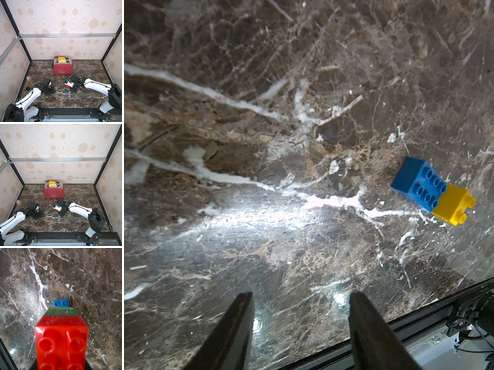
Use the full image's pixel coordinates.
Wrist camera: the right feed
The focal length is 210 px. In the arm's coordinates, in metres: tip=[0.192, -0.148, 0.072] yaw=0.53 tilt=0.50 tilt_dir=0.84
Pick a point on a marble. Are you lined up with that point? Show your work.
Marble: pixel (231, 128)
Spot straight below the gripper: (259, 233)
Gap right in the image ≈ -0.013 m
Gap up in the image ≈ 0.069 m
Image right, in the arm's axes = (cos(yaw), sin(yaw)) = (cos(0.53), sin(0.53)) = (0.863, 0.506)
Image up, in the arm's axes = (-sin(yaw), cos(yaw)) = (-0.506, 0.863)
Move = gap right * image right + gap up * image up = -0.013 * (0.863, 0.506) + 0.069 * (-0.506, 0.863) = (-0.046, 0.053) m
New position = tip + move = (0.192, -0.148) + (-0.046, 0.053) = (0.146, -0.095) m
Length of the move = sqrt((-0.046)^2 + 0.053^2) = 0.070 m
Lined up (within 0.02 m)? 0.070 >= 0.02, so no
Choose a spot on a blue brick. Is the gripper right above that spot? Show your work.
Blue brick: pixel (416, 180)
Spot straight below the gripper: (259, 233)
Gap right in the image ≈ 0.142 m
Gap up in the image ≈ 0.021 m
Image right, in the arm's axes = (cos(yaw), sin(yaw)) = (cos(0.53), sin(0.53)) = (0.863, 0.506)
Image up, in the arm's axes = (-sin(yaw), cos(yaw)) = (-0.506, 0.863)
Move = gap right * image right + gap up * image up = 0.142 * (0.863, 0.506) + 0.021 * (-0.506, 0.863) = (0.112, 0.090) m
New position = tip + move = (0.192, -0.148) + (0.112, 0.090) = (0.304, -0.058) m
Length of the move = sqrt(0.112^2 + 0.090^2) = 0.144 m
Lined up (within 0.02 m)? 0.144 >= 0.02, so no
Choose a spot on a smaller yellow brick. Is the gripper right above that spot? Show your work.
Smaller yellow brick: pixel (453, 205)
Spot straight below the gripper: (259, 233)
Gap right in the image ≈ 0.180 m
Gap up in the image ≈ -0.002 m
Image right, in the arm's axes = (cos(yaw), sin(yaw)) = (cos(0.53), sin(0.53)) = (0.863, 0.506)
Image up, in the arm's axes = (-sin(yaw), cos(yaw)) = (-0.506, 0.863)
Move = gap right * image right + gap up * image up = 0.180 * (0.863, 0.506) + (-0.002) * (-0.506, 0.863) = (0.156, 0.089) m
New position = tip + move = (0.192, -0.148) + (0.156, 0.089) = (0.348, -0.059) m
Length of the move = sqrt(0.156^2 + 0.089^2) = 0.180 m
Lined up (within 0.02 m)? 0.180 >= 0.02, so no
